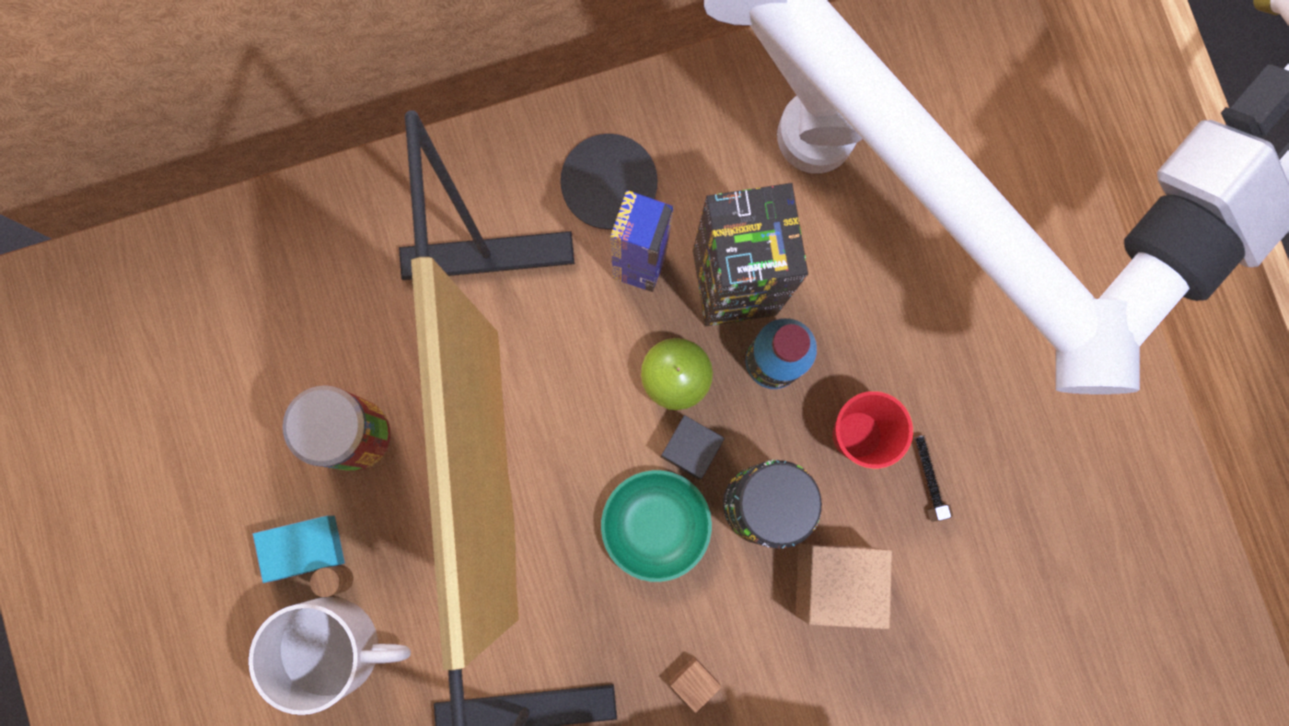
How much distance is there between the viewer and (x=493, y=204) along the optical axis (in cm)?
114.0

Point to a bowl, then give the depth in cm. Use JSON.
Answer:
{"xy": [656, 526], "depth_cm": 110.2}

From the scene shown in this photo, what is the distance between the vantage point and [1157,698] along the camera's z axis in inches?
43.08

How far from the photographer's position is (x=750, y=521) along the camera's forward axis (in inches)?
38.04

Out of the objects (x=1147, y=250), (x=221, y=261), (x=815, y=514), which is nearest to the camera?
(x=1147, y=250)

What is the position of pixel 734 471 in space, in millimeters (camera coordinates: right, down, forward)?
(82, 99, 1113)

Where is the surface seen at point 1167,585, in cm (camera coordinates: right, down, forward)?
(47.5, 20.2, 110.6)

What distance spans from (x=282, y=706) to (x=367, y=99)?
0.70 metres

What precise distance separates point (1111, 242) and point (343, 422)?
28.30 inches

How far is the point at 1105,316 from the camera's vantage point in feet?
2.75

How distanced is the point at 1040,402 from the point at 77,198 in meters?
1.08

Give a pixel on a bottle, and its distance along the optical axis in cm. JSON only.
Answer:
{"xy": [781, 353], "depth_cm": 100.0}

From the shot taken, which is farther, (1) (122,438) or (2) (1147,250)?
(1) (122,438)

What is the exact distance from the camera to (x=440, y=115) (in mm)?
1506

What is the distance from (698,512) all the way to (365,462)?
298 mm

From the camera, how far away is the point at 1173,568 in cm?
110.8

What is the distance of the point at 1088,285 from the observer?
113.9 centimetres

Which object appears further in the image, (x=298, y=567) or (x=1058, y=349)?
(x=298, y=567)

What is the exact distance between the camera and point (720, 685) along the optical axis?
1.07 metres
